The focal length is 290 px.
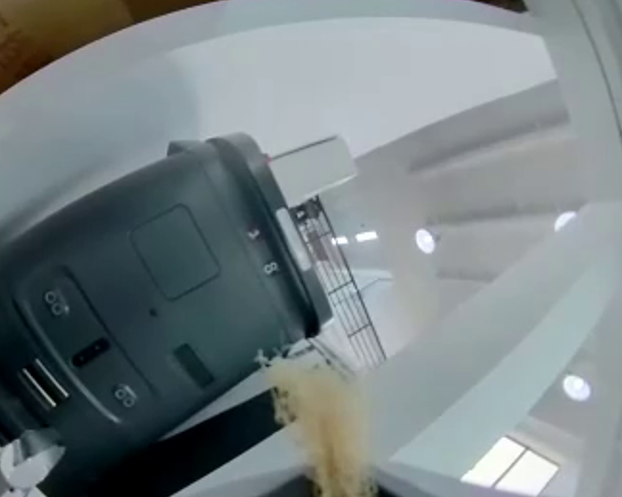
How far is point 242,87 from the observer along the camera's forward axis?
801 mm

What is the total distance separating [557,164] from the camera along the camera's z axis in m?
4.235

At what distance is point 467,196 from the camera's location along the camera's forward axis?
18.693ft

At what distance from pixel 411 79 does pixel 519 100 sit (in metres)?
4.862

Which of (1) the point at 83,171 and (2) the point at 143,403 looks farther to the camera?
(1) the point at 83,171

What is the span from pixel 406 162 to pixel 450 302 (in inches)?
133.07

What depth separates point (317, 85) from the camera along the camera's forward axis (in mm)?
1006

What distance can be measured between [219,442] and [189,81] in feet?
3.345

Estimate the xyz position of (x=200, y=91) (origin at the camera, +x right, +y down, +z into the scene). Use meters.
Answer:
(-0.279, -0.411, 0.714)

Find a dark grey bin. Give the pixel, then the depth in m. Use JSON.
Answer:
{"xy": [137, 323], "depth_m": 0.536}

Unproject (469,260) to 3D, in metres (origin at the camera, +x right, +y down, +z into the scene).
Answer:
(3.531, 0.140, 6.005)

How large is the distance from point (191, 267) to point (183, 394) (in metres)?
0.294

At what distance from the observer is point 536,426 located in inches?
181.59

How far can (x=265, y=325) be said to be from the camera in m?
0.659

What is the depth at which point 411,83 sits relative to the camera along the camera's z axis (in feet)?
4.393

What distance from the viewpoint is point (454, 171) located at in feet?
18.714

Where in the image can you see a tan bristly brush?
(329,449)

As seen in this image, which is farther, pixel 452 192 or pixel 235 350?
pixel 452 192

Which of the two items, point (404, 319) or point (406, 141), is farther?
point (404, 319)
